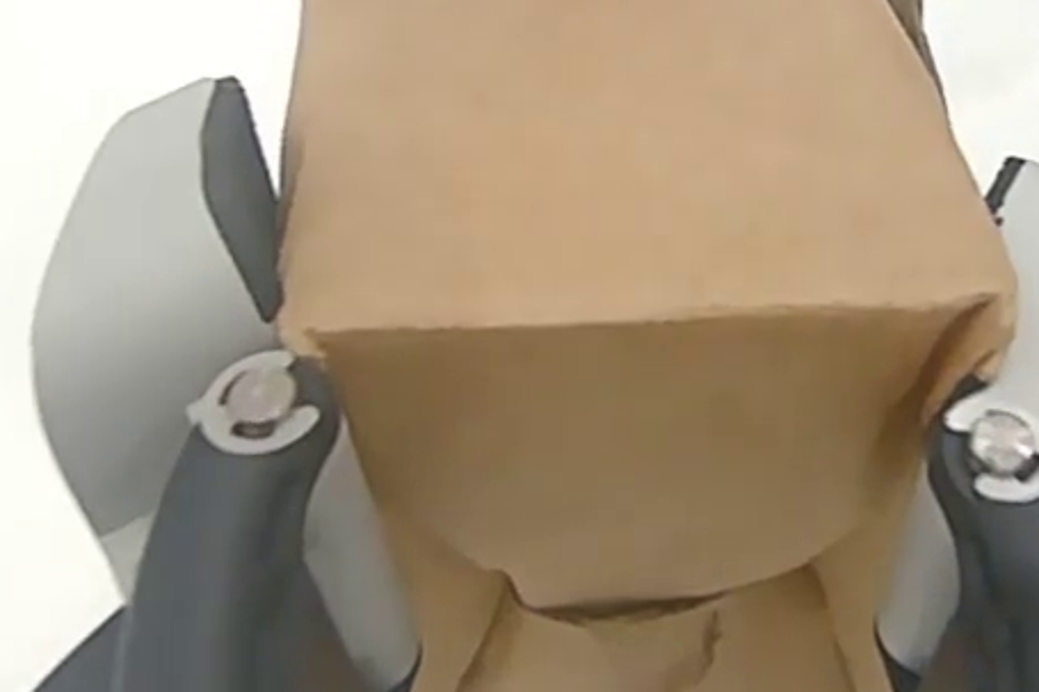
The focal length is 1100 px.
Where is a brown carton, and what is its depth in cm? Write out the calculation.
Pixel: (642, 250)
Edges: (323, 358), (994, 358)
Size in the image = 994 - 323 = 671 px
Real size ≈ 5.9 cm
Depth = focal length × real size / size in the image = 1100 × 5.9 / 671 = 9.7 cm
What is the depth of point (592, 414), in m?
0.099
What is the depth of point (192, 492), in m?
0.081
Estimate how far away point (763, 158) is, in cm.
10.8
